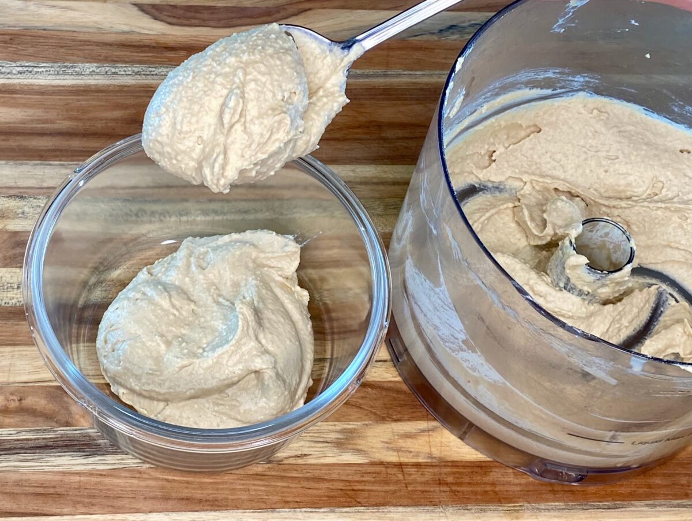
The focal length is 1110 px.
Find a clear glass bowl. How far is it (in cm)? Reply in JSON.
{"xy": [151, 229], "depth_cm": 47.0}
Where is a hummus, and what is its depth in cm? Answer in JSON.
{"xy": [245, 107], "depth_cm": 38.9}
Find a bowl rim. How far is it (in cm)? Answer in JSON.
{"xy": [188, 433], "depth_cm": 37.9}
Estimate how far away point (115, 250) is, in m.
0.462
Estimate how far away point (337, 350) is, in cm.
45.1
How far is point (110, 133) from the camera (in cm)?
49.1
